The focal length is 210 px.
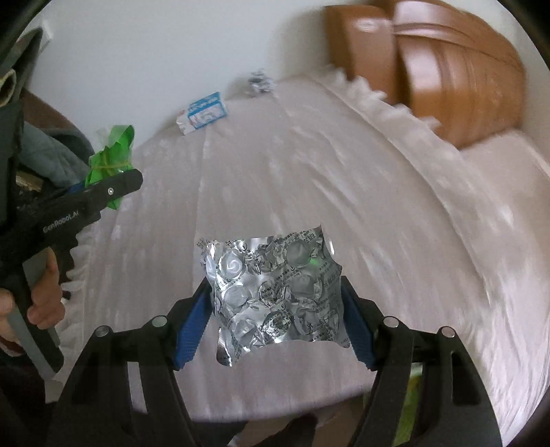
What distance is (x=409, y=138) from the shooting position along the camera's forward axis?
0.251 metres

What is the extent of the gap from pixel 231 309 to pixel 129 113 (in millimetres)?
566

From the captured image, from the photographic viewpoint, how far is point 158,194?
1.166 ft

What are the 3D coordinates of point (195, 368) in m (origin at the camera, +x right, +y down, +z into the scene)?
(-0.088, 0.159, 0.186)

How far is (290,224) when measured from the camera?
24.5 centimetres

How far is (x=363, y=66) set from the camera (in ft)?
1.124

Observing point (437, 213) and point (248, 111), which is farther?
point (248, 111)

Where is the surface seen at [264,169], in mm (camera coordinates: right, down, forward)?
(-14, -84, 304)

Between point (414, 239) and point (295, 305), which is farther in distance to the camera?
point (414, 239)

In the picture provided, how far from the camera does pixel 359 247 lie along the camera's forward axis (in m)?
0.208

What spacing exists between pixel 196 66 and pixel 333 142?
375 mm

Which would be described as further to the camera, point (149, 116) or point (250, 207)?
point (149, 116)

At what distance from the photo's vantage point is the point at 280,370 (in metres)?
0.169

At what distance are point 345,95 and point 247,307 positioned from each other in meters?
0.426

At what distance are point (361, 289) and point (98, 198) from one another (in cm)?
23.7

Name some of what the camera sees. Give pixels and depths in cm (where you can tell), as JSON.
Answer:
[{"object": "crumpled silver blister pack", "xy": [272, 292], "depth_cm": 10.7}, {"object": "brown leather bag", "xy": [447, 69]}]

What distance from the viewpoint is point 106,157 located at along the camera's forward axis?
120 millimetres

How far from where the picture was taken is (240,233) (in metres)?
0.258
